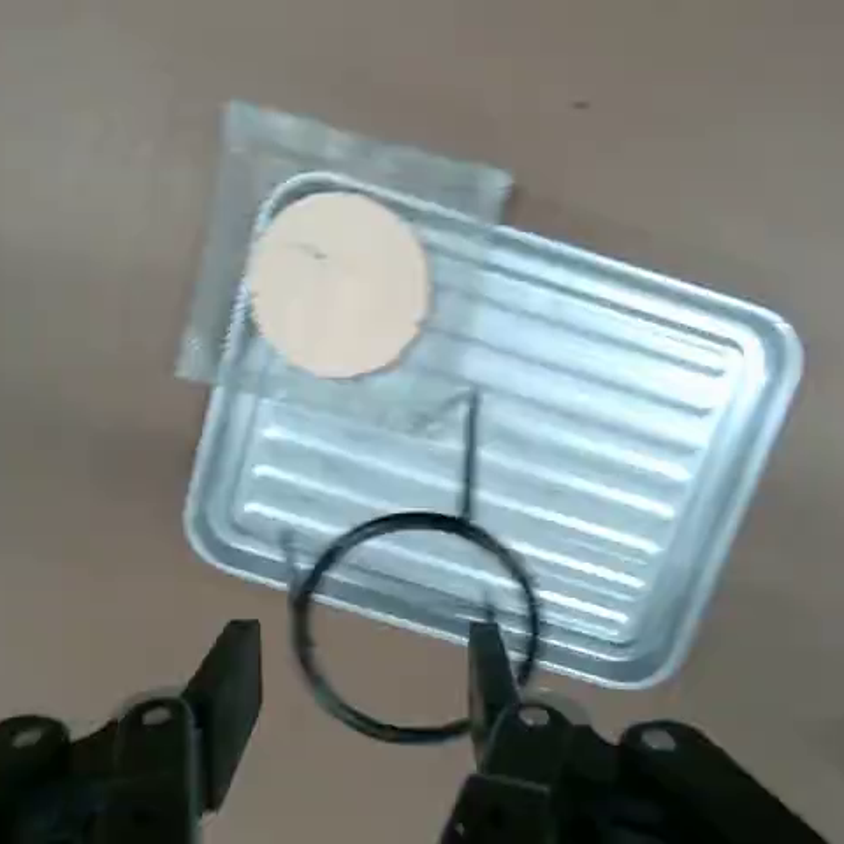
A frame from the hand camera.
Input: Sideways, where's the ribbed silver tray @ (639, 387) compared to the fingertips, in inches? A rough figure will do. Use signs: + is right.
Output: +5
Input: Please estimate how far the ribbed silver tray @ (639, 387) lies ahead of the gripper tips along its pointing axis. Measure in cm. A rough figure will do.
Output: 18
